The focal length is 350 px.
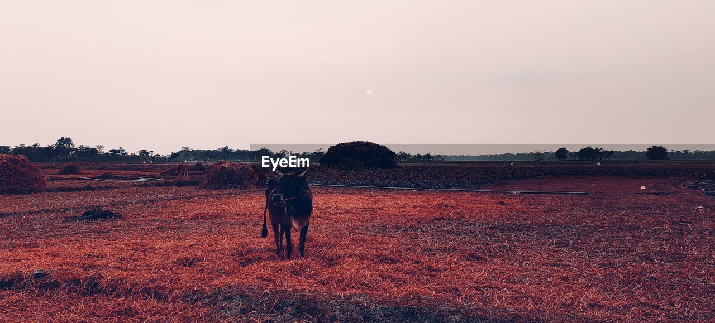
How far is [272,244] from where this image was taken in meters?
8.66

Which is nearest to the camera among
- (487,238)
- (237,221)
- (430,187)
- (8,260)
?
(8,260)

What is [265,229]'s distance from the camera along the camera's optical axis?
9.37 meters

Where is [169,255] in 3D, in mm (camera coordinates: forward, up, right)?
(7738, -2074, -4130)

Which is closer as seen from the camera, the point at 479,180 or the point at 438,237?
the point at 438,237

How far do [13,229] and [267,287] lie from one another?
1067 centimetres

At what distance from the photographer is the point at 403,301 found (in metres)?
5.30

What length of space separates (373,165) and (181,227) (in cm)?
4032

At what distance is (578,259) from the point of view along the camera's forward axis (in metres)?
7.75

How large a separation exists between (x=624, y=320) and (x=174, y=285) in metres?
6.81

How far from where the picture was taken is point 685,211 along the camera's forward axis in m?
14.1

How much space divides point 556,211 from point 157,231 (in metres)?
15.1

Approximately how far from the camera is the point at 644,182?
30.3m

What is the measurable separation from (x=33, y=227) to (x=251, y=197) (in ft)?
32.6

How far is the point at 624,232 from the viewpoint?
1049 centimetres

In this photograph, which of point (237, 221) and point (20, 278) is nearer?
point (20, 278)

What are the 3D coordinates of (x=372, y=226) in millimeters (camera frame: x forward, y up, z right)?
(11711, -2155, 492)

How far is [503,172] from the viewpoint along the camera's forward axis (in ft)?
141

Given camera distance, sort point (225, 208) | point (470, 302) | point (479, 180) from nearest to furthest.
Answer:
point (470, 302) < point (225, 208) < point (479, 180)

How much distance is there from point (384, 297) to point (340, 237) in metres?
4.29

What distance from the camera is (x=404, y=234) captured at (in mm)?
10352

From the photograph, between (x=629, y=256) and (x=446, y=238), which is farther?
(x=446, y=238)

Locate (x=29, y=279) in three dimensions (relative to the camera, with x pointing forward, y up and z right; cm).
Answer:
(609, -205, -567)
